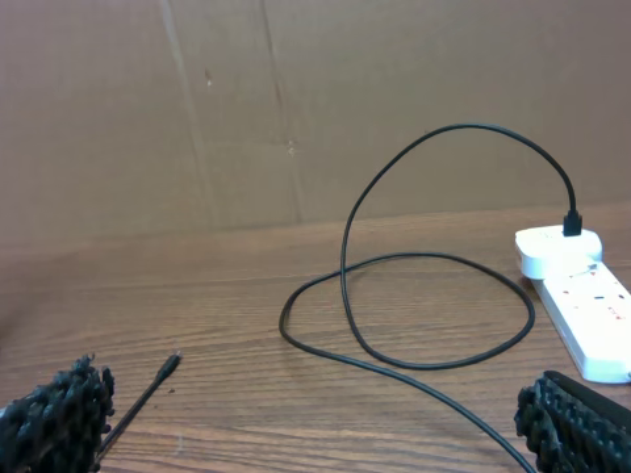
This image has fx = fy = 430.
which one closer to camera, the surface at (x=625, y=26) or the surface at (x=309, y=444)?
surface at (x=309, y=444)
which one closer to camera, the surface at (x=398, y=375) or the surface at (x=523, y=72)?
surface at (x=398, y=375)
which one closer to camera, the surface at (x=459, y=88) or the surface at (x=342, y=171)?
surface at (x=459, y=88)
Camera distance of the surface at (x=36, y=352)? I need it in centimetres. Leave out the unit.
46.4
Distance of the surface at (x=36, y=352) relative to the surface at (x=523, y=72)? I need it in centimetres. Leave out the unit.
64.9
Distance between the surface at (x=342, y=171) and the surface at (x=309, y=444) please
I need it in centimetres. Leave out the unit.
40.3
